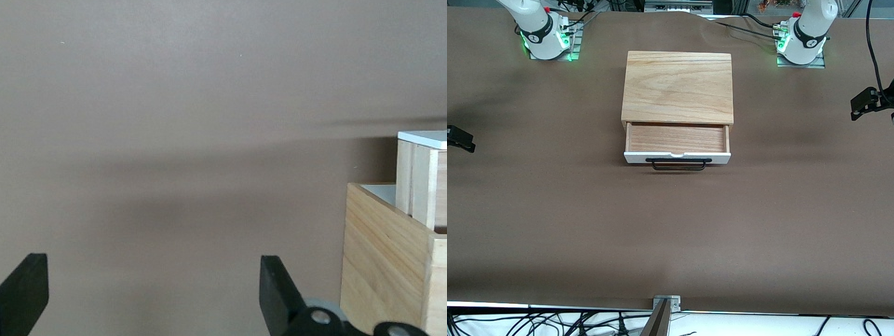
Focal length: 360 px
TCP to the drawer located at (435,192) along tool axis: 240 mm
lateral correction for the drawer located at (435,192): 302 mm right
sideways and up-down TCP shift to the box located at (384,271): 283 mm right, 156 mm down
